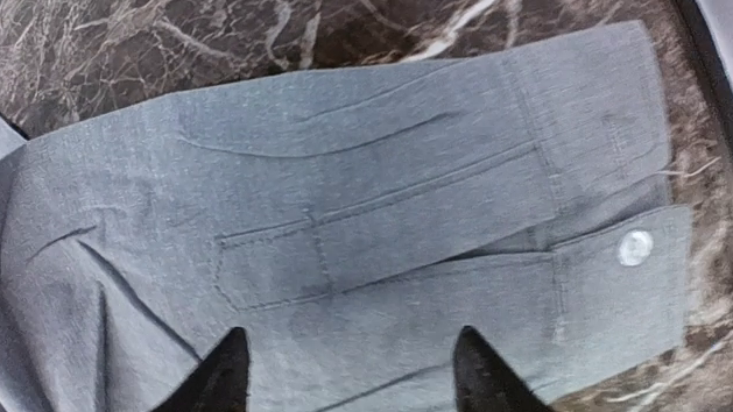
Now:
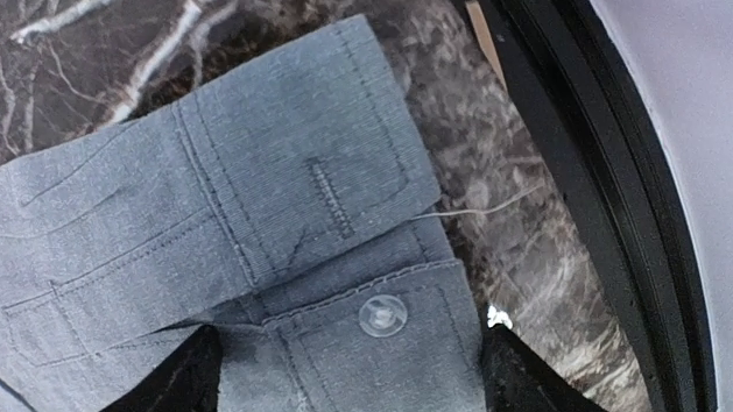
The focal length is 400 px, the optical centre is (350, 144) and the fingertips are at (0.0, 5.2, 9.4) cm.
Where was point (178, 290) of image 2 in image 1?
[486, 216]
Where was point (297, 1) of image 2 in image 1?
out of view
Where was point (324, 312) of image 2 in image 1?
[599, 241]
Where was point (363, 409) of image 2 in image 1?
[600, 333]
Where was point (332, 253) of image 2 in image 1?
[614, 189]
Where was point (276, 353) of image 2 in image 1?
[553, 278]
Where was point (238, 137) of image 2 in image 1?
[561, 89]
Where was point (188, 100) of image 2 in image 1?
[521, 52]
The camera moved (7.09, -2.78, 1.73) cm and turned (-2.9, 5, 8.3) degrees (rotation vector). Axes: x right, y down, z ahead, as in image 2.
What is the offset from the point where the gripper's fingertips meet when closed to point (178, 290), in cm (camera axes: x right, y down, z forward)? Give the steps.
Same point in image 1: (486, 216)
Lens distortion: too large to triangulate
Depth ≈ 8.8 cm
Right of the camera ≈ -4.3 cm
Down from the camera ≈ 3.6 cm
Offset = (right, down, depth) - fingertips = (-4.3, 3.6, 8.8) - (0.0, 5.2, 9.4) = (-4.3, -1.6, -0.6) cm
Between the fingers? maybe
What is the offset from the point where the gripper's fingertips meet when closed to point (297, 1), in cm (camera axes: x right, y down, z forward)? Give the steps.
Same point in image 1: out of view, so can't triangulate
Depth ≈ 9.3 cm
Right of the camera ≈ -1.3 cm
Down from the camera ≈ -3.5 cm
Offset = (right, down, depth) - fingertips = (-1.3, -3.5, 9.3) - (0.0, 5.2, 9.4) = (-1.3, -8.7, -0.1) cm
Between the fingers? no
